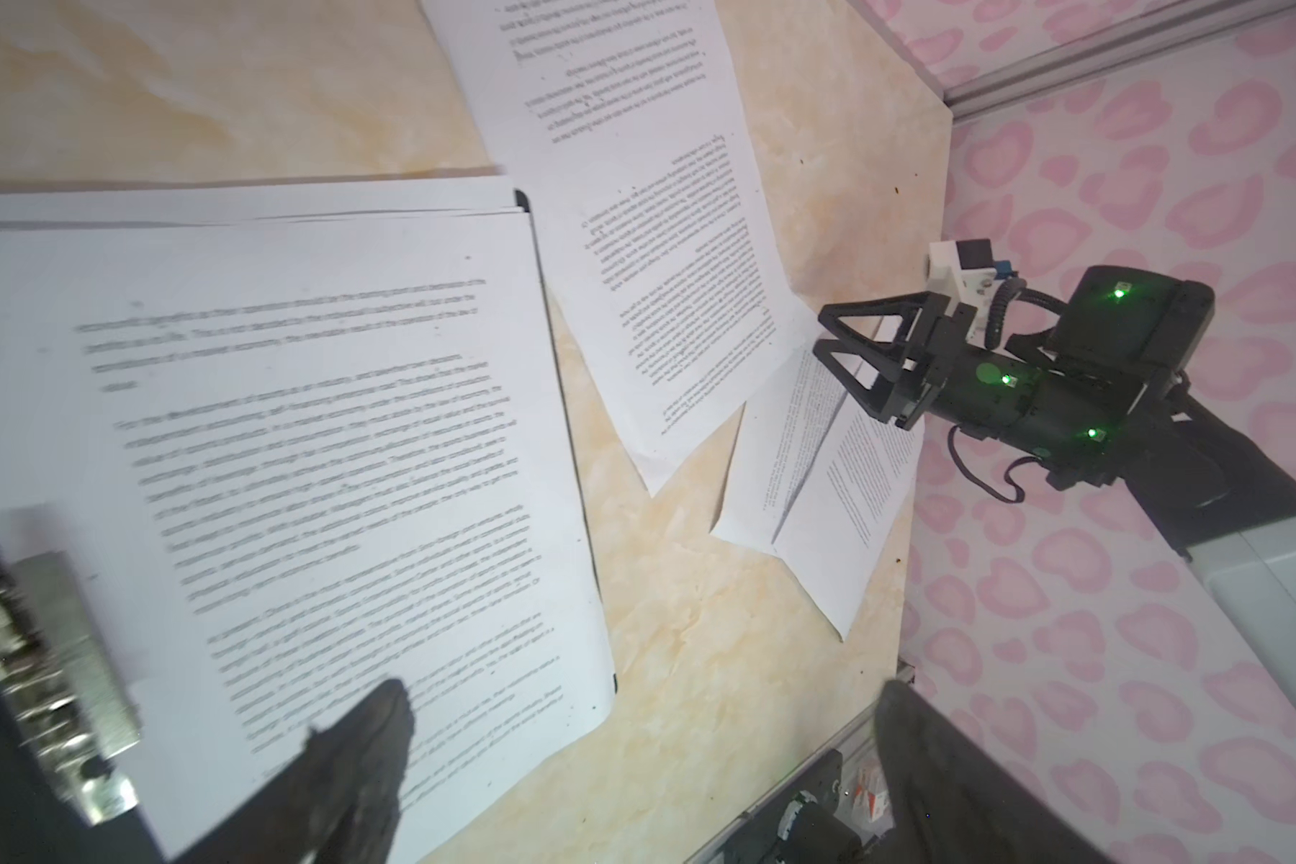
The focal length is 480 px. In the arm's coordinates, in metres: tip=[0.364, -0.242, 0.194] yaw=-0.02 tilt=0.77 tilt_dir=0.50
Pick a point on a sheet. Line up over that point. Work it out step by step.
Sheet: at (600, 85)
Going straight down, the gripper lands at: (388, 513)
Error right in the picture ≈ 0.124 m
Error up in the picture ≈ 0.219 m
Picture right, in the arm's axes = (cos(yaw), sin(yaw)) = (cos(-0.02), sin(-0.02)) = (1.000, -0.020)
Picture up, in the arm's axes = (-sin(yaw), cos(yaw)) = (0.020, 1.000)
Move = error right × picture right + error up × picture up = 0.124 × (1.000, -0.020) + 0.219 × (0.020, 1.000) = (0.128, 0.217) m
Goal = tip + move = (0.364, -0.242) + (0.128, 0.217) = (0.492, -0.025) m
Distance to move = √(0.128² + 0.217²) = 0.252 m
Already lined up (within 0.02 m)? 0.252 ≥ 0.02, so no
